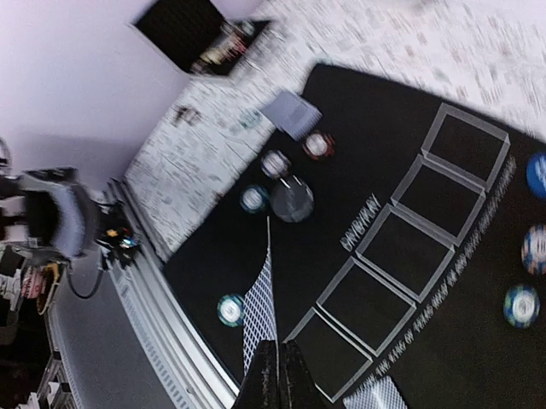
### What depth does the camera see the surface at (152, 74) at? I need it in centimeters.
68.1 centimeters

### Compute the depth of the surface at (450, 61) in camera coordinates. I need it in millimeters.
360 millimeters

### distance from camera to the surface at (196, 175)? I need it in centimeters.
54.6 centimeters

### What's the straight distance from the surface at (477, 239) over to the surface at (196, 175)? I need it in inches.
18.8 inches

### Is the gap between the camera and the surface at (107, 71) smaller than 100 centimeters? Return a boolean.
True

